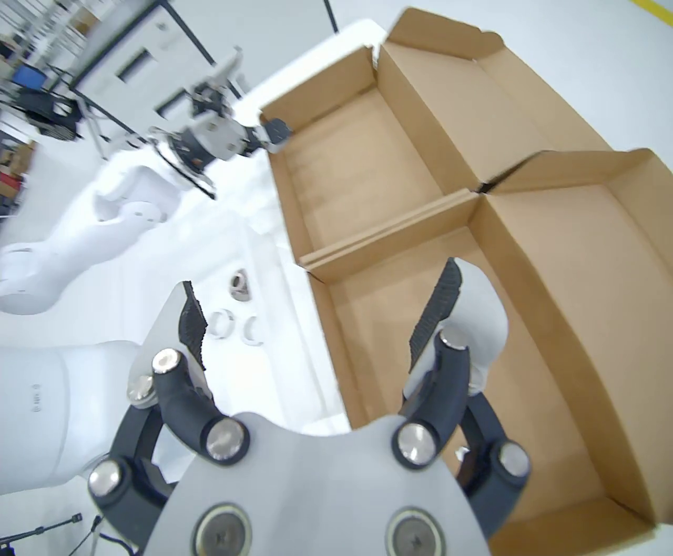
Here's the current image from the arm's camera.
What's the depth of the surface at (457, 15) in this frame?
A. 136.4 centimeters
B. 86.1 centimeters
A
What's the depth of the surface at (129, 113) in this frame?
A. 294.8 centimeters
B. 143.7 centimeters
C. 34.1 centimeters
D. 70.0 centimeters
D
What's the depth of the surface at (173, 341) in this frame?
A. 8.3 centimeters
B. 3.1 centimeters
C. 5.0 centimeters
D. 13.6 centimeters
A
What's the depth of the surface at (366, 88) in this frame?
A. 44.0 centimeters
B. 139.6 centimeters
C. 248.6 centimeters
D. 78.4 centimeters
A
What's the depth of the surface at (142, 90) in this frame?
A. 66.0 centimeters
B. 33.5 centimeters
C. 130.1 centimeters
A
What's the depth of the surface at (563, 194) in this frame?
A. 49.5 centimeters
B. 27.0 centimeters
B
